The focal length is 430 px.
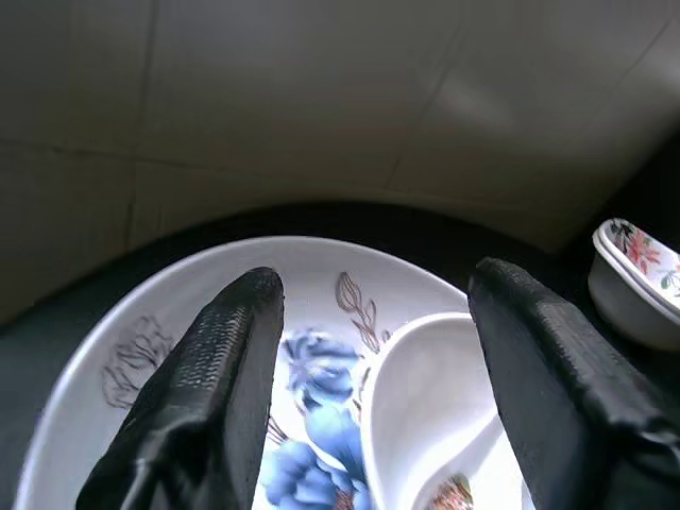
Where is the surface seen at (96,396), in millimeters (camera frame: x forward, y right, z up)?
(133, -76, -46)

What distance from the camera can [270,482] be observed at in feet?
0.467

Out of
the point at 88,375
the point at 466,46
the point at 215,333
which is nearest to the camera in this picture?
the point at 215,333

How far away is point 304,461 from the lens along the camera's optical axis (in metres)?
0.152

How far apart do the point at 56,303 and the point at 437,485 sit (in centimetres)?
16.2

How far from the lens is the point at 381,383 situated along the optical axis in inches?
5.85

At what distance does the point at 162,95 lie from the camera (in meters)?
0.243

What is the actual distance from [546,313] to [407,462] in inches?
4.14

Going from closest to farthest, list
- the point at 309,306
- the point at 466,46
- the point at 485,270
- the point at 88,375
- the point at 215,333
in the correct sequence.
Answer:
the point at 215,333 → the point at 485,270 → the point at 88,375 → the point at 309,306 → the point at 466,46

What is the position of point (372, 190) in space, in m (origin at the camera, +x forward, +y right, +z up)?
(0.365, 0.027, 0.050)

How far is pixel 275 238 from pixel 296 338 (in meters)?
0.047

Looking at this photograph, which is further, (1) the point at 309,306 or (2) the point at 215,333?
(1) the point at 309,306

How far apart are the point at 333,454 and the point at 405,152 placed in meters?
0.251

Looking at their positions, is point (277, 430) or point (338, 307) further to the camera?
point (338, 307)

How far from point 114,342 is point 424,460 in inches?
4.64

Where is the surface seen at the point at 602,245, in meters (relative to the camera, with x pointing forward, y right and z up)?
(0.356, 0.219, 0.003)

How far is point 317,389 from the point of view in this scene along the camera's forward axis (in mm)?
177

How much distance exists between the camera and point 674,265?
39.7cm

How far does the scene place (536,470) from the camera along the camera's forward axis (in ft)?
0.230

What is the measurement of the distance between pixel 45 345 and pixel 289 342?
9.2 centimetres

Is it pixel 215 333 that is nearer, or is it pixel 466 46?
pixel 215 333

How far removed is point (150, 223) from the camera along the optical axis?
300mm

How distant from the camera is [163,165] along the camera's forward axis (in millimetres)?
273
